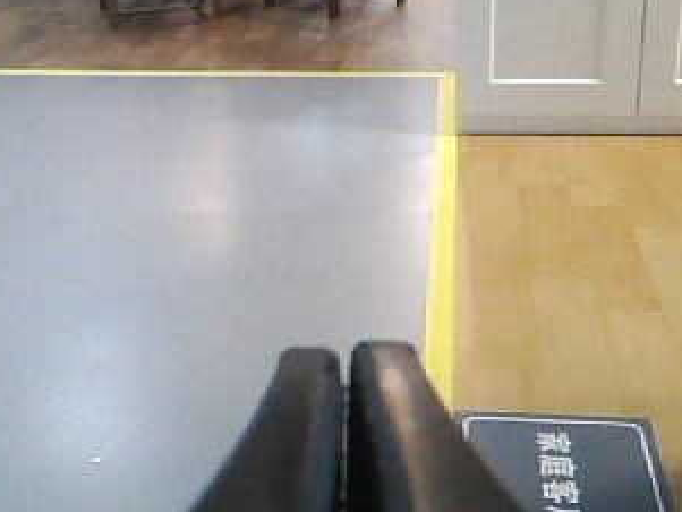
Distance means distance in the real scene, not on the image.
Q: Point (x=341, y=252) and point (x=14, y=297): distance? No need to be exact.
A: 2 ft.
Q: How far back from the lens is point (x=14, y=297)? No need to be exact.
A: 7 ft.
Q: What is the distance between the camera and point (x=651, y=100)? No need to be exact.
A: 10 ft.
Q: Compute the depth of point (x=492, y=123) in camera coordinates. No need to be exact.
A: 10 ft.
